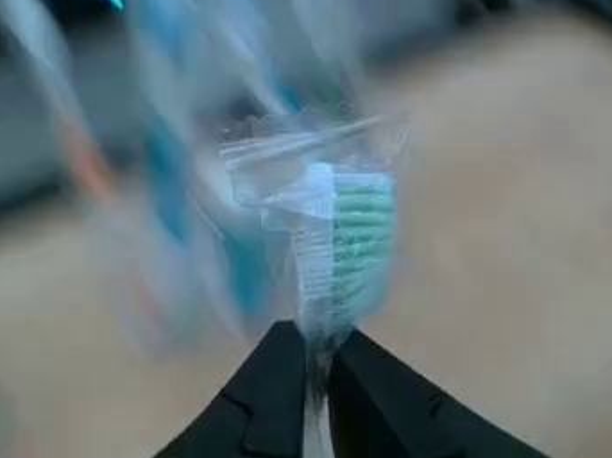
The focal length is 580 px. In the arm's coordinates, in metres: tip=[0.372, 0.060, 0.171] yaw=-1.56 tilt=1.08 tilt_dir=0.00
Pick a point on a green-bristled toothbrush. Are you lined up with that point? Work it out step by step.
Green-bristled toothbrush: at (344, 237)
Going straight down, the gripper lands at: (312, 342)
Error right in the picture ≈ 0.004 m
Error up in the picture ≈ 0.007 m
Picture right, in the arm's axes = (cos(yaw), sin(yaw)) = (cos(-1.56), sin(-1.56)) = (0.011, -1.000)
Picture up, in the arm's axes = (-sin(yaw), cos(yaw)) = (1.000, 0.011)
Move = error right × picture right + error up × picture up = 0.004 × (0.011, -1.000) + 0.007 × (1.000, 0.011) = (0.007, -0.004) m
Goal = tip + move = (0.372, 0.060) + (0.007, -0.004) = (0.379, 0.056) m
Length of the move = √(0.007² + (-0.004)²) = 0.008 m
Lined up (within 0.02 m)? 0.008 < 0.02, so yes
